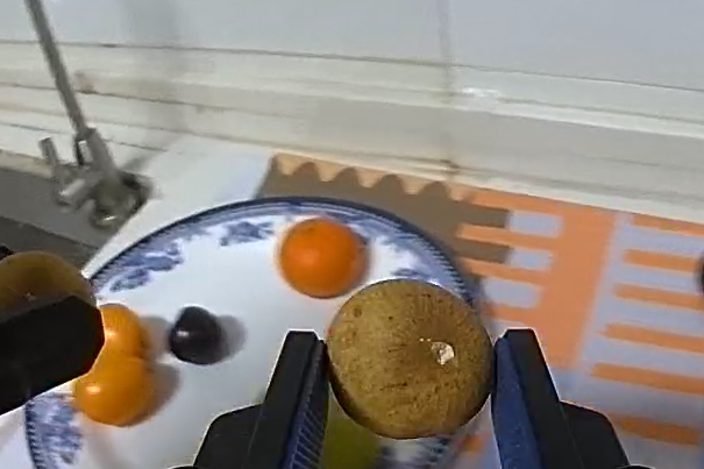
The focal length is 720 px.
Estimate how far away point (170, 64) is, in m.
0.49
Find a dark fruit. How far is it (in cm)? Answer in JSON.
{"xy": [194, 336], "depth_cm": 31.0}
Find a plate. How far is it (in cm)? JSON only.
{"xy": [213, 258], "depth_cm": 37.3}
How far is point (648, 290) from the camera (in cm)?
32.5
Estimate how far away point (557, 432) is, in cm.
9.2
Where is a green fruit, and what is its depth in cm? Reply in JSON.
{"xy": [349, 453], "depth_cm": 23.8}
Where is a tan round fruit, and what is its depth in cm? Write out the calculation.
Position in the image: (407, 353)
Endpoints: (330, 369), (490, 346)
Apparent span = √((490 - 330)² + (369 - 346)²) = 162 px
Real span ≈ 2.7 cm
Distance from the camera = focal length · real span / apparent span = 720 · 2.7 / 162 = 12.0 cm
